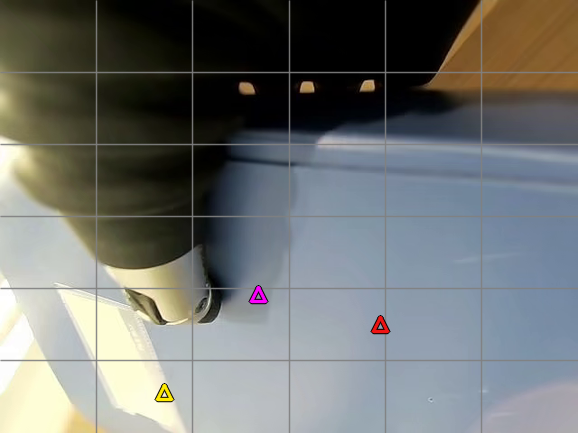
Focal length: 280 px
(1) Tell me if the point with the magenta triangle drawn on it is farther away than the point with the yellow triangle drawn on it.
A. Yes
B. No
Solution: B. No
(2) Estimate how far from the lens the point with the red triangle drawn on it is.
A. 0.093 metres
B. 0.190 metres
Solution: A. 0.093 metres
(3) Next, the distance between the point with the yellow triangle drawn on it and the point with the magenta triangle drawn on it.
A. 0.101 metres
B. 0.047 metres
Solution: A. 0.101 metres
